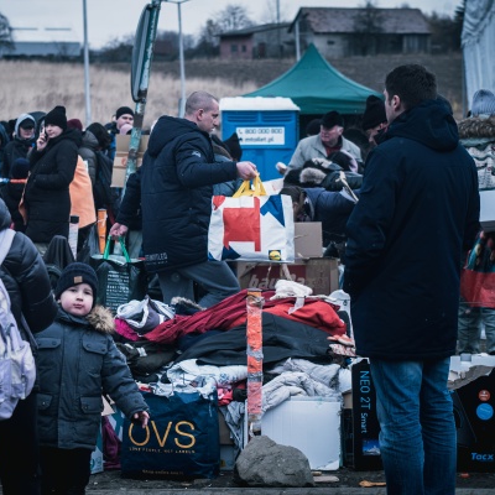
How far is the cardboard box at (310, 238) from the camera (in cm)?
970.3
